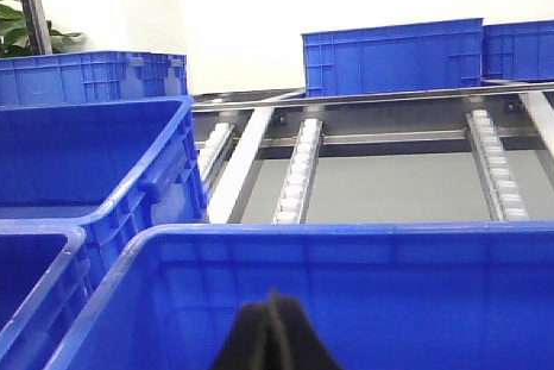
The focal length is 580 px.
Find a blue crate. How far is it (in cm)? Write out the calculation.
Position in the image: (423, 55)
Opposite edges: (306, 65), (480, 52)
Apparent span = sqrt((480 - 306)^2 + (65 - 52)^2) = 174 px
True span: about 39.5 cm
Depth = focal length * true span / apparent span = 580 * 39.5 / 174 = 131.7 cm
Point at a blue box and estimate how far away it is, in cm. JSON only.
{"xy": [99, 75], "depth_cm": 155.2}
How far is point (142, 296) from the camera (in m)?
0.471
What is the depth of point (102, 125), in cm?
81.9
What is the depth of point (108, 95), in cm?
156.8
